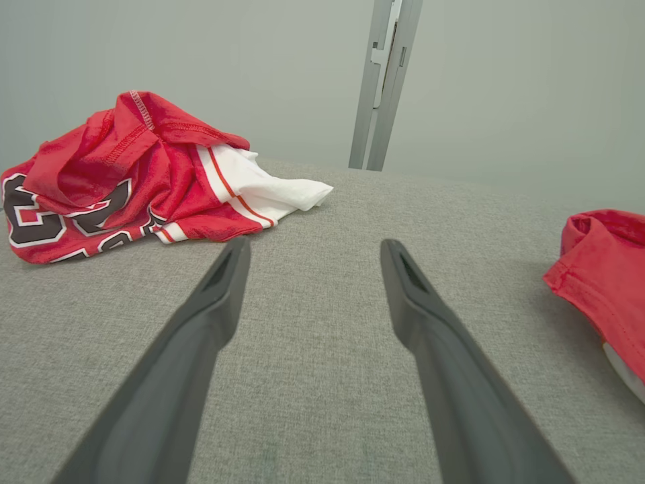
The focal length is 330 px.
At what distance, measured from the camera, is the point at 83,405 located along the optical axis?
16.6 cm

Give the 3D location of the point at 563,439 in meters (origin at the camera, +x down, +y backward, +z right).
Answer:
(0.108, -0.183, 0.132)

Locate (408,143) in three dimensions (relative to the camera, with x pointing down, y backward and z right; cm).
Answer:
(-21.9, -72.7, 18.8)

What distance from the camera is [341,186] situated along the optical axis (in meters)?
0.389

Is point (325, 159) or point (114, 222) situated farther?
point (325, 159)

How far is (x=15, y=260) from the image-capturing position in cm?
24.0

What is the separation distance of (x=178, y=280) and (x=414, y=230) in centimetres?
21.7

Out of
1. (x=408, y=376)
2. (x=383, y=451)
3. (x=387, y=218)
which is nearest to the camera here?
(x=383, y=451)

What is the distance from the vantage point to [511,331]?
23.5 cm

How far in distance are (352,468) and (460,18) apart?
2.333ft

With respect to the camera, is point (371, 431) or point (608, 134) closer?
point (371, 431)

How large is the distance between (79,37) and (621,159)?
117.2 cm

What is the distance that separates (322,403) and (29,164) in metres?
0.302

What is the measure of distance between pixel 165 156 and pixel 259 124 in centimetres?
45.5

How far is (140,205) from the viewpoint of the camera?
262 millimetres

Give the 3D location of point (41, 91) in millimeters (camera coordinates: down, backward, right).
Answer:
(-322, -636, -600)

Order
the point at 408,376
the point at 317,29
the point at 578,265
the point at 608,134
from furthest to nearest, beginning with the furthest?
the point at 608,134
the point at 317,29
the point at 578,265
the point at 408,376

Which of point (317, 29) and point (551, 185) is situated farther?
point (551, 185)

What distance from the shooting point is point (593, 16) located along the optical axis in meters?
0.578

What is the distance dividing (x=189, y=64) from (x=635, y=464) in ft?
2.568

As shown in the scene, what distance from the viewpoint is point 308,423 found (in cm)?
17.5

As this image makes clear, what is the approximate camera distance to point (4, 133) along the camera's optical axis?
68.4 cm

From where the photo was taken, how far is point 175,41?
0.596 m
